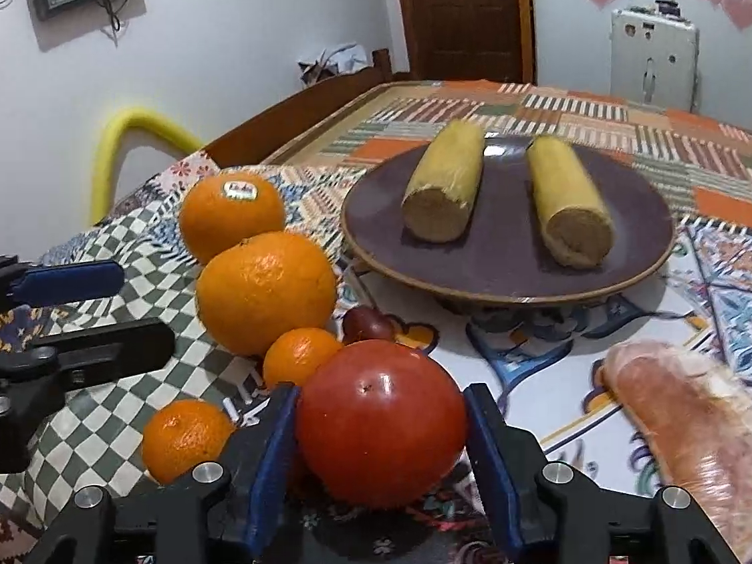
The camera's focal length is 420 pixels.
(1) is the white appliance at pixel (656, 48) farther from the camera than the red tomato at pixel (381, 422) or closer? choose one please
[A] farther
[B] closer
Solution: [A] farther
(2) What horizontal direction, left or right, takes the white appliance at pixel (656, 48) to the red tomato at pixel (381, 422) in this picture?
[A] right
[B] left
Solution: [B] left
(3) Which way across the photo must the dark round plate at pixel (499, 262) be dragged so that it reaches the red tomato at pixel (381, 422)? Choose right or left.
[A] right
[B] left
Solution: [B] left
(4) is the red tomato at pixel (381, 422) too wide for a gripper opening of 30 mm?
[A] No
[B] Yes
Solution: [B] Yes
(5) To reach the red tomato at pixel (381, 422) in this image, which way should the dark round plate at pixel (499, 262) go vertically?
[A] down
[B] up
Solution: [A] down
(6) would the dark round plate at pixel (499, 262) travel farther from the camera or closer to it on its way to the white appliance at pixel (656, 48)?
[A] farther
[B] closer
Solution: [A] farther
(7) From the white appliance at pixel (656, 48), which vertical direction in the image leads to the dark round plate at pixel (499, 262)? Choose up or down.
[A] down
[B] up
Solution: [A] down
